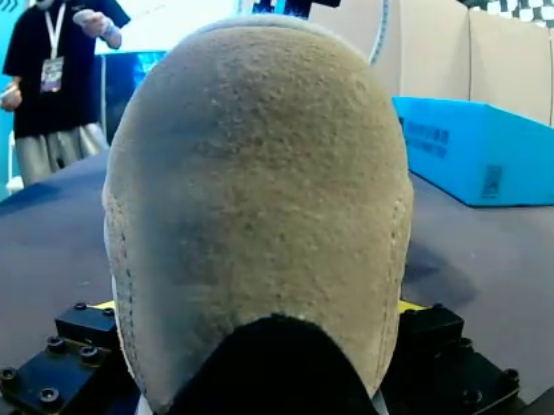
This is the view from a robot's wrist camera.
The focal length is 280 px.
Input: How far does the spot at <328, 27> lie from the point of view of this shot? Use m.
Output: 1.54
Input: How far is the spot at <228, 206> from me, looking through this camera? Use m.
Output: 0.05
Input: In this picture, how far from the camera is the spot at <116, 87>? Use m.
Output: 1.54
